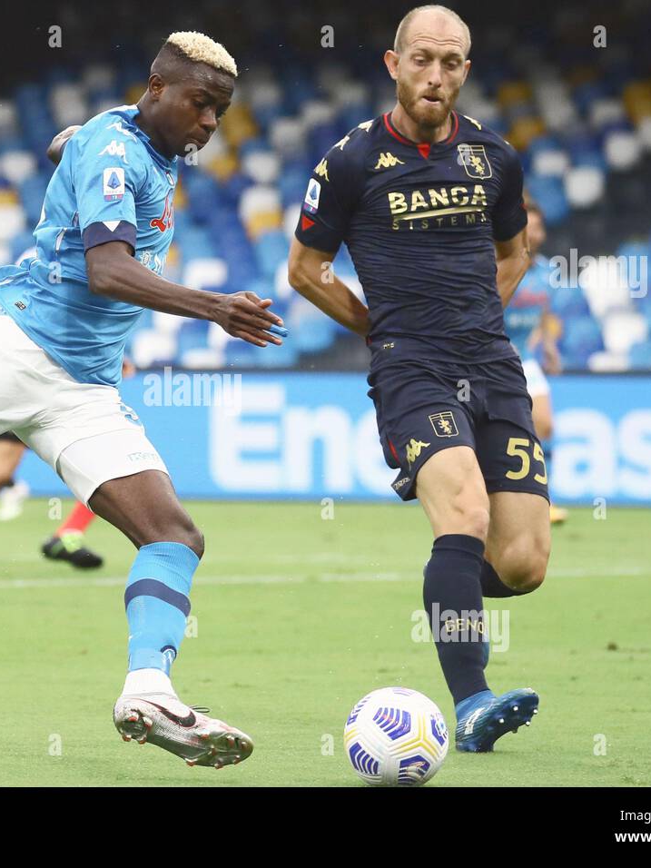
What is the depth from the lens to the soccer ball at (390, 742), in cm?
498.8
